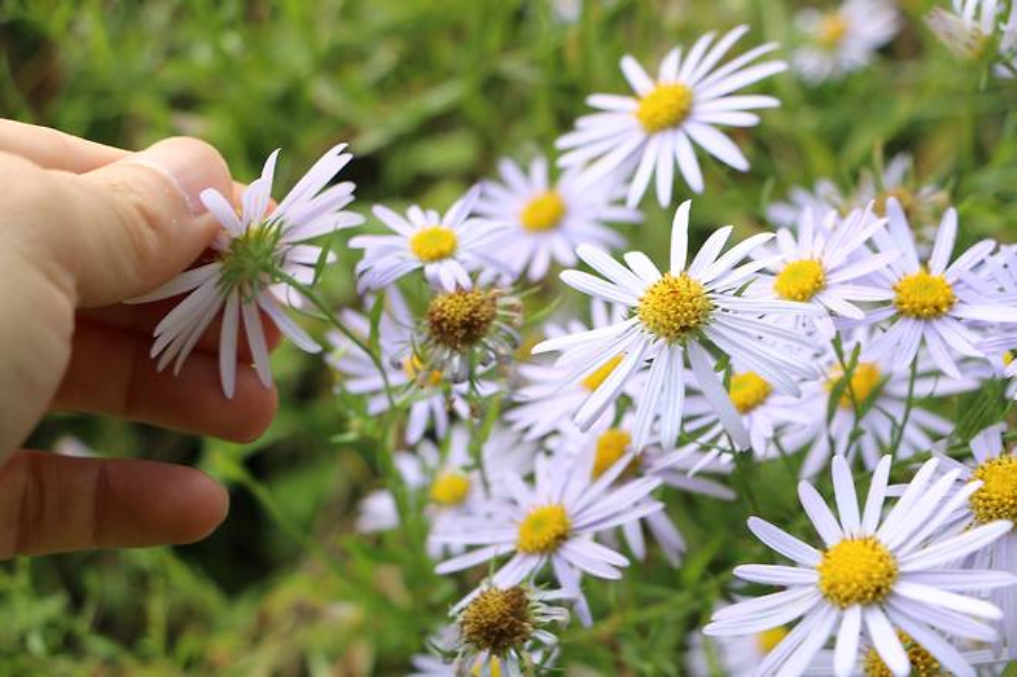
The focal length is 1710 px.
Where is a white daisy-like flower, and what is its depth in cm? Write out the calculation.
Position in the image: (682, 331)
Endpoints: (534, 350), (815, 309)
Apparent span = sqrt((815 - 534)^2 + (350 - 309)^2) = 284 px
True span: about 4.1 cm
Distance = focal length * true span / apparent span = 1710 * 4.1 / 284 = 24.7 cm
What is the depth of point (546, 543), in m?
0.273
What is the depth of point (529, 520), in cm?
27.7
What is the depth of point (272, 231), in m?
0.255
